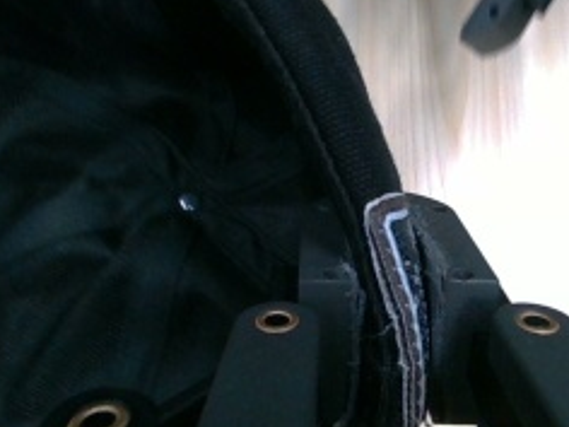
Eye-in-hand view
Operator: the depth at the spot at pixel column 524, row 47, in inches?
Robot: About 8.2 in from the camera.
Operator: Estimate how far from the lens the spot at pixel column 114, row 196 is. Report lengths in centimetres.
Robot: Looks like 18.3 cm.
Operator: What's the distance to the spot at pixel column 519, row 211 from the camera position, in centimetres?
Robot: 18.5 cm.
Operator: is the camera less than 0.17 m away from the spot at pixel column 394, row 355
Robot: yes
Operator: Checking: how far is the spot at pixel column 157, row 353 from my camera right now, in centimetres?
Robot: Roughly 16.9 cm.
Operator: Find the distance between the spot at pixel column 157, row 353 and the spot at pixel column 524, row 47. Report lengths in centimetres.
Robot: It's about 18.3 cm.
